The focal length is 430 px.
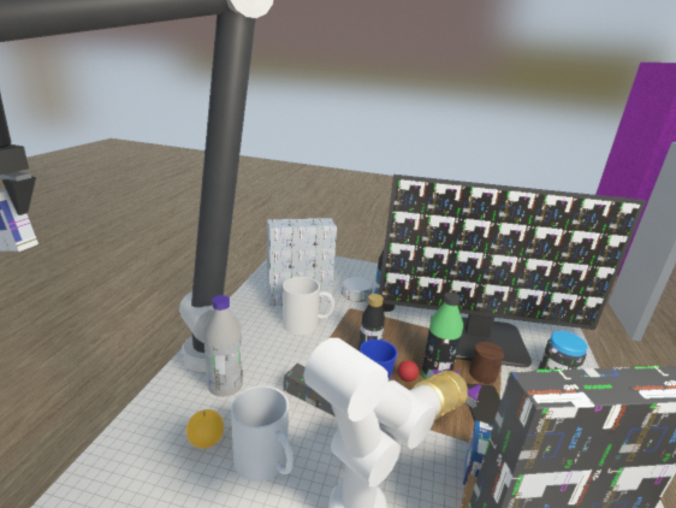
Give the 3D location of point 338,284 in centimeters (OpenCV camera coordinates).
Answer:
(0.1, 8.9, 124.4)

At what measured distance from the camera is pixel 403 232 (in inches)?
37.22

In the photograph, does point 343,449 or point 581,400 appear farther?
point 343,449

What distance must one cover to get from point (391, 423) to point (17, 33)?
667mm

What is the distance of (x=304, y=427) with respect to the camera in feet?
2.514

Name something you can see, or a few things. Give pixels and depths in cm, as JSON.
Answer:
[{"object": "mug", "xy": [261, 442], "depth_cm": 63.1}, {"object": "bottle", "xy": [443, 336], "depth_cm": 83.9}, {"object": "box", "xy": [300, 254], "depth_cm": 107.2}]

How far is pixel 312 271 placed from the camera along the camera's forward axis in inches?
43.35

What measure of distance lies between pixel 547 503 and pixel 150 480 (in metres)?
0.553

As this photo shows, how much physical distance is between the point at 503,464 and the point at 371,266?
35.50 inches

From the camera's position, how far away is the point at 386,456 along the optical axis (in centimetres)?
54.1

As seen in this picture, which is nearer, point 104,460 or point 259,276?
point 104,460

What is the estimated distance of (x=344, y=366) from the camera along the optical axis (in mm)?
443

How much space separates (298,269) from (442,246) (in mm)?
360

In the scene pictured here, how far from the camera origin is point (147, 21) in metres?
0.614

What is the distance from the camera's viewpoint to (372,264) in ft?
4.528

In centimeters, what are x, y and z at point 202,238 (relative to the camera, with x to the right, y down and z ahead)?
(-24.8, -2.7, 79.2)

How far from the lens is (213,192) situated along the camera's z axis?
0.759 m

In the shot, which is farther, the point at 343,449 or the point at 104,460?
the point at 104,460
